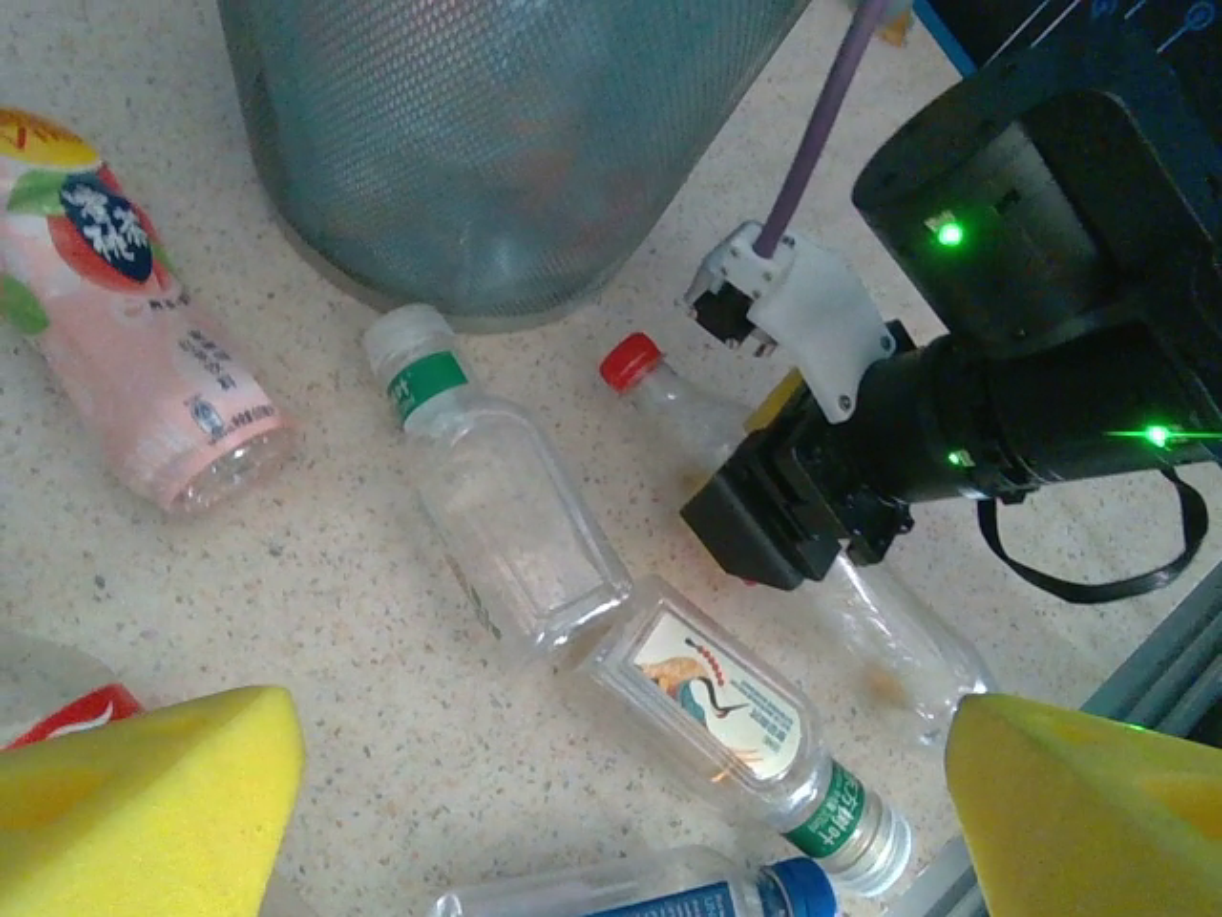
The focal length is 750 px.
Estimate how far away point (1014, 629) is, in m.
0.43
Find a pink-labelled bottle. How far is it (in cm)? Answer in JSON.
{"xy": [144, 344], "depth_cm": 27.3}
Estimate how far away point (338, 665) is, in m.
0.31
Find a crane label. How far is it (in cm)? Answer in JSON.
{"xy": [716, 709], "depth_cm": 29.4}
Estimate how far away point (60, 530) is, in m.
0.29
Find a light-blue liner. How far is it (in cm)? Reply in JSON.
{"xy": [499, 155], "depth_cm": 26.9}
